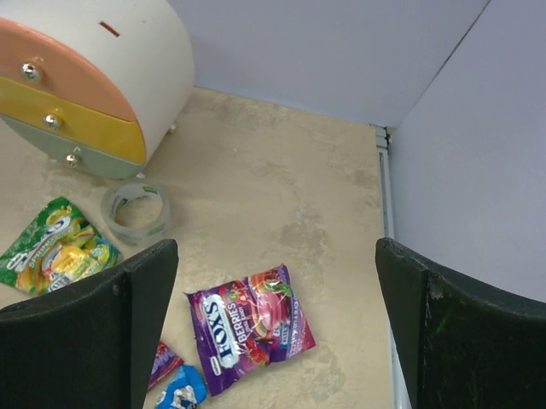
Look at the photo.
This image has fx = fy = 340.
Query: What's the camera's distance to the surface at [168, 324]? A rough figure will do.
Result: It's about 46 cm away.
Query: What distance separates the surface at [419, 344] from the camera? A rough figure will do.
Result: Looks like 11 cm.
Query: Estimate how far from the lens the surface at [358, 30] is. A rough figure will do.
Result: The depth is 58 cm.
